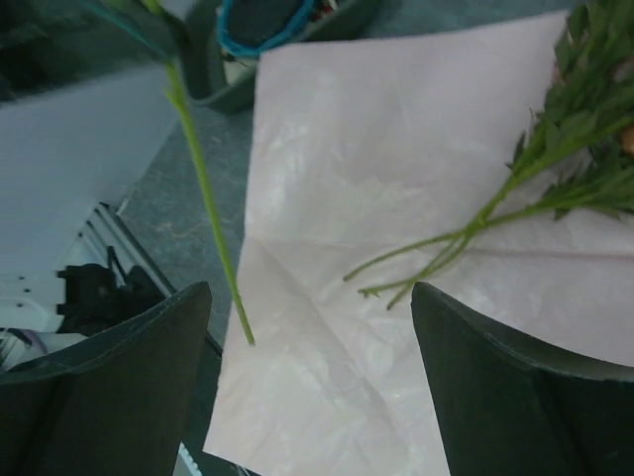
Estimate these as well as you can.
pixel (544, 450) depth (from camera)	66 mm.
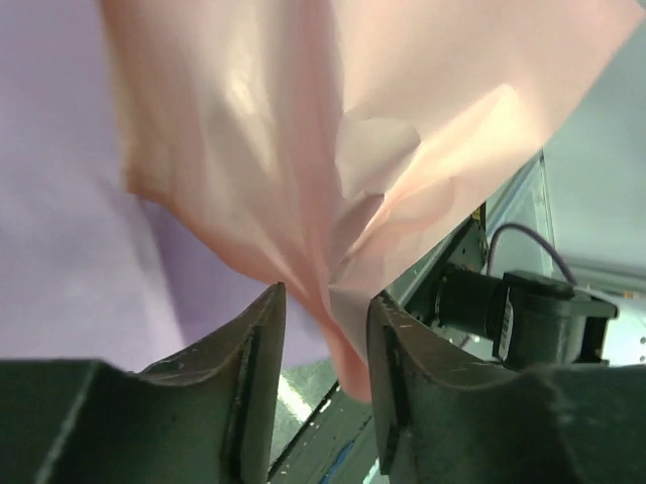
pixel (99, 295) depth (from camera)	193 mm.
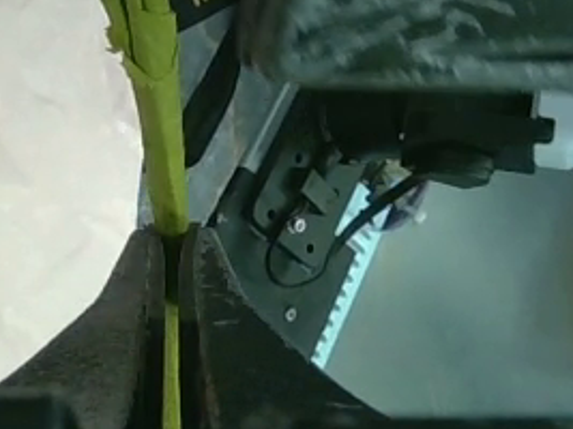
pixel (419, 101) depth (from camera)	452 mm.
